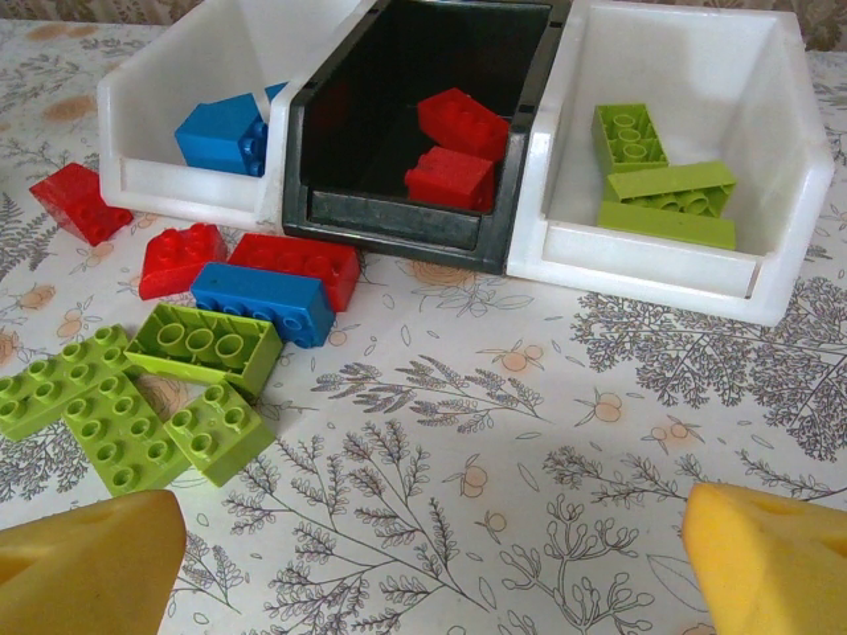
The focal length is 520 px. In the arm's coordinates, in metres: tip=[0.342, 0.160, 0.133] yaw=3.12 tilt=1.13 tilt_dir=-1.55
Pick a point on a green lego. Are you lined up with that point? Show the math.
Green lego: at (219, 430)
Going straight down, the gripper lands at: (458, 626)
Offset right in the image ≈ -0.097 m
Offset up in the image ≈ 0.071 m
Image right, in the arm's axes = (cos(yaw), sin(yaw)) = (cos(3.12), sin(3.12)) = (-1.000, 0.022)
Image up, in the arm's axes = (-sin(yaw), cos(yaw)) = (-0.022, -1.000)
Move = offset right × image right + offset up × image up = -0.097 × (-1.000, 0.022) + 0.071 × (-0.022, -1.000) = (0.095, -0.073) m
New position = tip + move = (0.342, 0.160) + (0.095, -0.073) = (0.437, 0.087) m
Distance to move = √(0.095² + (-0.073)²) = 0.120 m
Lined up (within 0.02 m)? 0.120 ≥ 0.02, so no
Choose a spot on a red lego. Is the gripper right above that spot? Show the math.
Red lego: at (69, 192)
Going straight down, the gripper lands at: (458, 626)
Offset right in the image ≈ -0.220 m
Offset up in the image ≈ 0.222 m
Image right, in the arm's axes = (cos(yaw), sin(yaw)) = (cos(3.12), sin(3.12)) = (-1.000, 0.022)
Image up, in the arm's axes = (-sin(yaw), cos(yaw)) = (-0.022, -1.000)
Move = offset right × image right + offset up × image up = -0.220 × (-1.000, 0.022) + 0.222 × (-0.022, -1.000) = (0.215, -0.227) m
New position = tip + move = (0.342, 0.160) + (0.215, -0.227) = (0.557, -0.067) m
Distance to move = √(0.215² + (-0.227)²) = 0.313 m
Lined up (within 0.02 m)? 0.313 ≥ 0.02, so no
